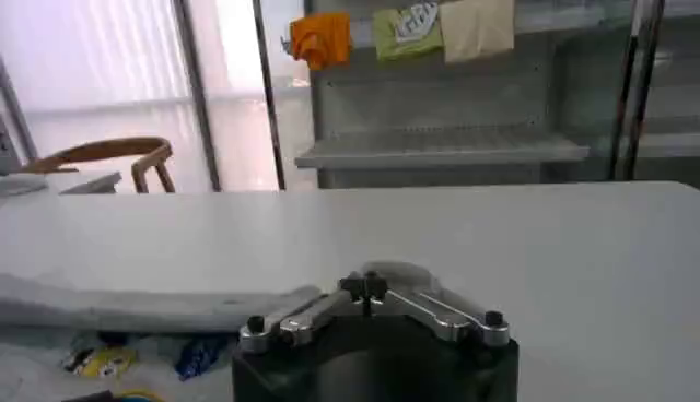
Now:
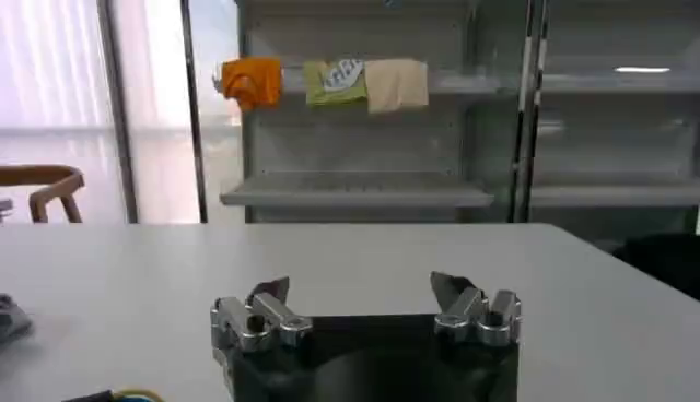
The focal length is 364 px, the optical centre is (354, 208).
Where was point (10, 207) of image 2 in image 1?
[119, 178]
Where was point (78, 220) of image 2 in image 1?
[171, 188]
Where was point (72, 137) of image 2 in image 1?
[157, 108]
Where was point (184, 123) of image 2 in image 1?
[256, 89]
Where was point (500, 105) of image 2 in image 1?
[600, 40]
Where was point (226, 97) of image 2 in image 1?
[296, 59]
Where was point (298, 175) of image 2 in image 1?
[369, 134]
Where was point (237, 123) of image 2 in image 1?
[307, 85]
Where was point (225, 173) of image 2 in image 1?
[297, 136]
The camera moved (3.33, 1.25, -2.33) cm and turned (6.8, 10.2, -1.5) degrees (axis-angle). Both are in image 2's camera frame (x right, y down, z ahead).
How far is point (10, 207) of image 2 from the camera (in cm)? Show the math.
Same point in image 1: (119, 178)
Lens distortion: small
Corrected for the turn = (119, 178) rotated by (-6.8, -10.2, 1.5) degrees = (16, 212)
Shift in x = 16 - 10 = 6 px, too small to triangulate
Depth: about 85.4 cm
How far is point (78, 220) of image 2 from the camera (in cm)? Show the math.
Same point in image 1: (171, 188)
Lens distortion: small
Corrected for the turn = (171, 188) rotated by (-6.8, -10.2, 1.5) degrees = (81, 225)
Shift in y = 225 - 220 = 5 px, too small to triangulate
Depth: about 152.3 cm
